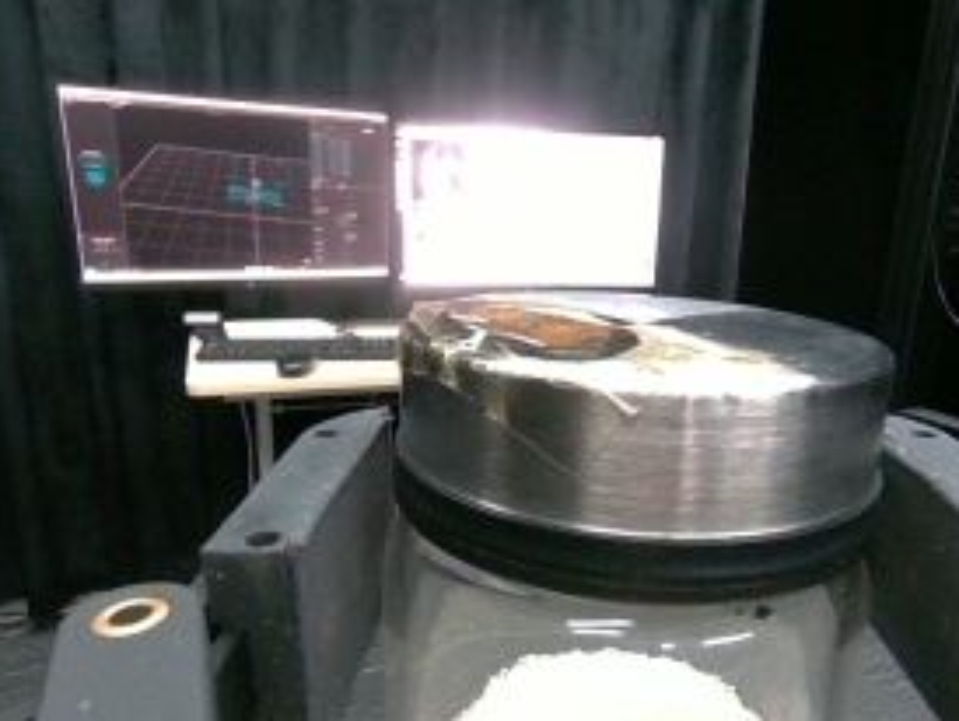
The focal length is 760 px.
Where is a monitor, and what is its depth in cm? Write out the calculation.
Pixel: (225, 190)
Endpoints: (71, 185), (386, 185)
Apparent size = 386 − 71 = 315 px
True size ≈ 67.3 cm
Distance = focal length × true size ÷ apparent size = 760 × 67.3 ÷ 315 = 162.4 cm
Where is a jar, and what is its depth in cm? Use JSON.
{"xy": [638, 432], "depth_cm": 6.9}
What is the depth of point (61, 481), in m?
1.900
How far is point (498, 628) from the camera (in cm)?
7.8
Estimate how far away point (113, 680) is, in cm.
5.9
